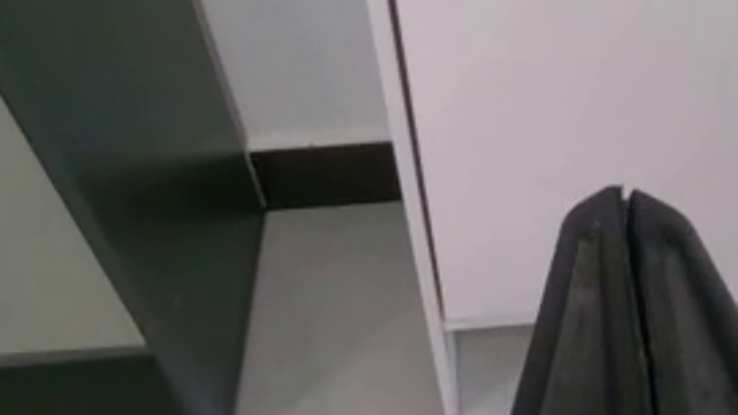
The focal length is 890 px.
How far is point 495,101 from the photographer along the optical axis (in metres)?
0.47

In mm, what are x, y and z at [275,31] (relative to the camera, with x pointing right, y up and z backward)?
(-72, 145, -772)

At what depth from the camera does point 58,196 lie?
0.53m

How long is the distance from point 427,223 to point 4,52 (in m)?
0.23

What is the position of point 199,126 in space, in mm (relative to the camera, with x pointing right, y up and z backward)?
(-126, 62, -736)

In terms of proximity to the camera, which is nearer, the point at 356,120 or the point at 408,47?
the point at 408,47

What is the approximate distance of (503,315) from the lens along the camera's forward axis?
59.5cm

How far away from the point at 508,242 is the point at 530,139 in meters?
0.08

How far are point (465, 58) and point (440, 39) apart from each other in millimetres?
16

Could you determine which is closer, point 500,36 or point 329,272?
point 500,36

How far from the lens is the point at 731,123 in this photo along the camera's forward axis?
18.49 inches

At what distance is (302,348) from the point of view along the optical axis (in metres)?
0.78

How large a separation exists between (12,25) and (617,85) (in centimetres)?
30.0

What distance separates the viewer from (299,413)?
28.71 inches

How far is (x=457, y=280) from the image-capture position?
1.876 ft

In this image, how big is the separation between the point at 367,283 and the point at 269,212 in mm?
141

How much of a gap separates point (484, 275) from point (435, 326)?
0.06 meters

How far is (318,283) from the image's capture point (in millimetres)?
827

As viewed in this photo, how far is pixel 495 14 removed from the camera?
0.43 metres

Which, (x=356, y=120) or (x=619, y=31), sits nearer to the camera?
(x=619, y=31)

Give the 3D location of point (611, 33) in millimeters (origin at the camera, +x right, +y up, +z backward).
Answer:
(122, 88, -435)
